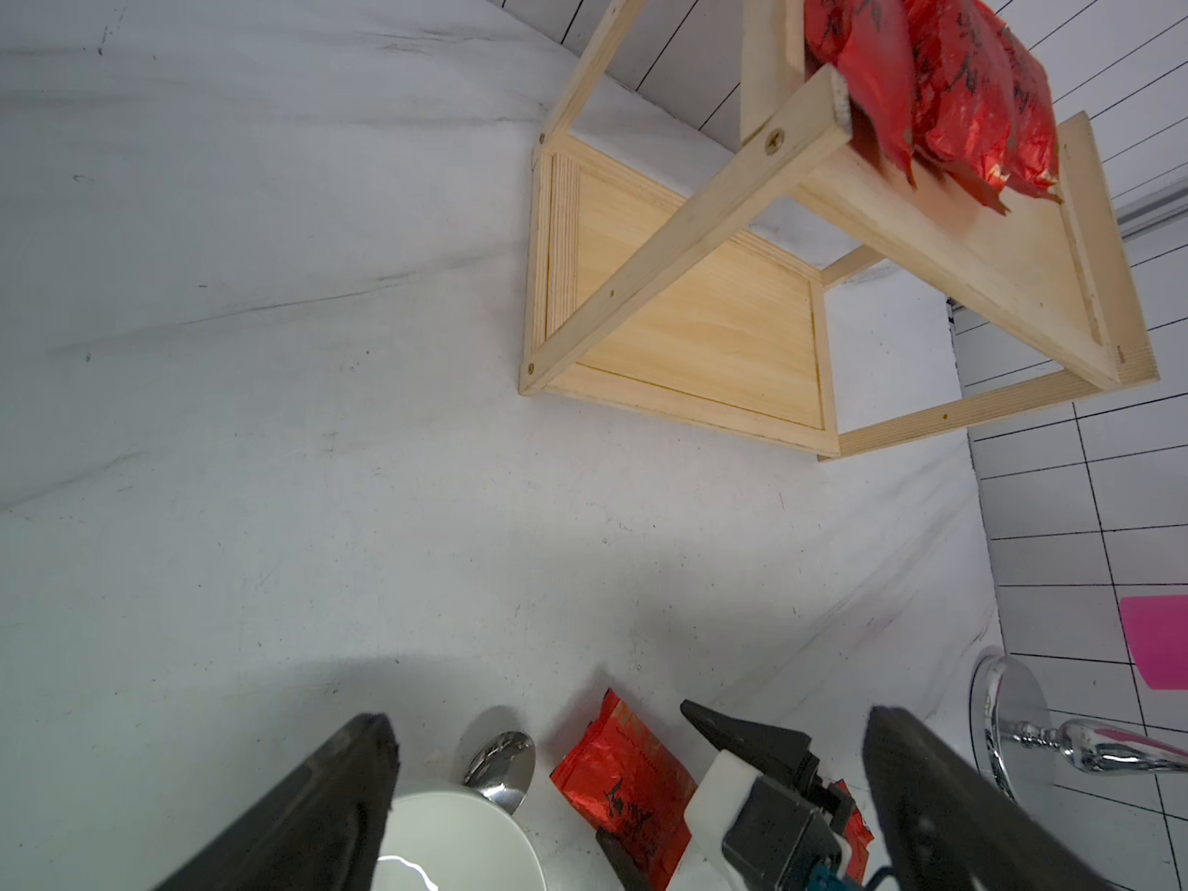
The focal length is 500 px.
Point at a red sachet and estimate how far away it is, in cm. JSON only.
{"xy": [623, 781], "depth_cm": 28.0}
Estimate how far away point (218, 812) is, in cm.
20.4
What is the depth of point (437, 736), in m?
0.25
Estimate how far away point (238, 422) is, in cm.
23.4
